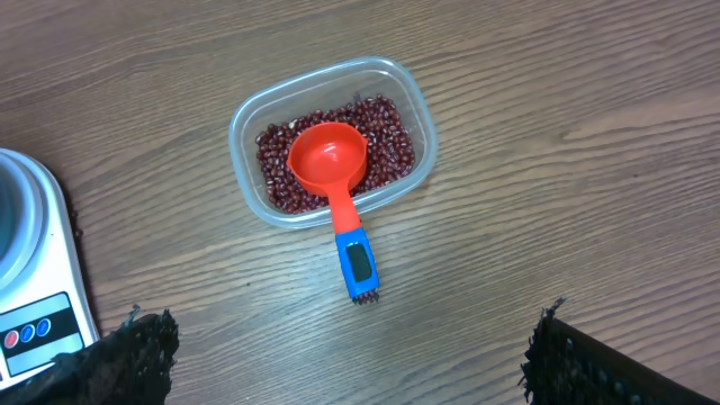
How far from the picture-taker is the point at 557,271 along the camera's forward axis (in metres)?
0.336

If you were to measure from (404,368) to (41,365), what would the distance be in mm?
319

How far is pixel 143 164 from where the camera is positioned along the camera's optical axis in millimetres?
363

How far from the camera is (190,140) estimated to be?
366mm

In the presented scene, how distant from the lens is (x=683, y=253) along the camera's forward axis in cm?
33.6

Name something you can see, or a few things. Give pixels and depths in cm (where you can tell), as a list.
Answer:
- clear plastic tub [241,133]
- red scoop [327,160]: 31.9 cm

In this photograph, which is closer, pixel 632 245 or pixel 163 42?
pixel 632 245

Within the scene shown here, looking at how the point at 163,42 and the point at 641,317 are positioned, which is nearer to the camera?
the point at 641,317

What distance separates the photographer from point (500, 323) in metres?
0.329

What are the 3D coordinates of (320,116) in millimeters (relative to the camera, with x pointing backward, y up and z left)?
(-333, 77, 34)

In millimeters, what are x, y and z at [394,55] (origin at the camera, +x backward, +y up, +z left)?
(-377, 150, -38)

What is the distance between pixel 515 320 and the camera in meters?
0.329

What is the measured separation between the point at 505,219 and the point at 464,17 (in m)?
0.217

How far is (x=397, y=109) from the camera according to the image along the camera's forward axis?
0.329 meters

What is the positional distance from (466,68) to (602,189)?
17.8cm

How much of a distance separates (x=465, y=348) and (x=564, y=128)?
0.232 m

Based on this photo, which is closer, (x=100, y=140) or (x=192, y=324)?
(x=192, y=324)

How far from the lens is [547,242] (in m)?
0.340
